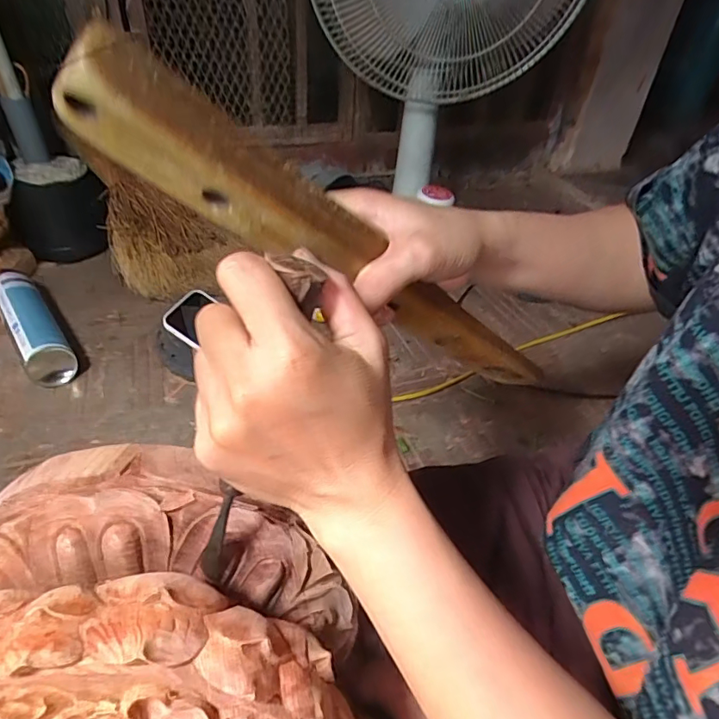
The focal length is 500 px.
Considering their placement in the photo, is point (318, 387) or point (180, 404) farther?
point (180, 404)

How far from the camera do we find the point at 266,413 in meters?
0.186

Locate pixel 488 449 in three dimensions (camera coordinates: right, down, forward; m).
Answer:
(0.169, 0.119, 0.655)

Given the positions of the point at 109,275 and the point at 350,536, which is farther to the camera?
the point at 109,275

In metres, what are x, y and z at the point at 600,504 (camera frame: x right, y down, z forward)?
(0.127, 0.077, 0.265)

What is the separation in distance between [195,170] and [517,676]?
0.247m

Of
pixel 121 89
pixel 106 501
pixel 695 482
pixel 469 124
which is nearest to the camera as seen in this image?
pixel 121 89

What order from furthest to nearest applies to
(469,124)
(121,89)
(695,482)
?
(469,124) → (695,482) → (121,89)

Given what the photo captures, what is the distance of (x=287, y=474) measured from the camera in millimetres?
202

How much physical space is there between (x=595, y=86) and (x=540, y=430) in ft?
3.846

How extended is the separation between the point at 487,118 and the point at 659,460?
1216mm

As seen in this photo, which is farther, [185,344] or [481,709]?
[185,344]

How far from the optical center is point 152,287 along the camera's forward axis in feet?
2.813

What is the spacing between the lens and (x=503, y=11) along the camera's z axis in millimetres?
792

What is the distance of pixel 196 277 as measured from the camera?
87.8 cm

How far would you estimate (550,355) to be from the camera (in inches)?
32.46

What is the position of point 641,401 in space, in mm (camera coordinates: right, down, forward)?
(139, 21, 252)

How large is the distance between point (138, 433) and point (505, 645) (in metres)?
0.553

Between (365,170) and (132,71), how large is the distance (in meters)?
1.164

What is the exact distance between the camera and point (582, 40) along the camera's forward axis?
1.321 meters

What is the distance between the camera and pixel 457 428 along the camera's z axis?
27.11 inches

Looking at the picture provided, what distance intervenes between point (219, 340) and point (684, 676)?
0.223 metres

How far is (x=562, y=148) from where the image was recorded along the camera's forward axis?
4.836 feet
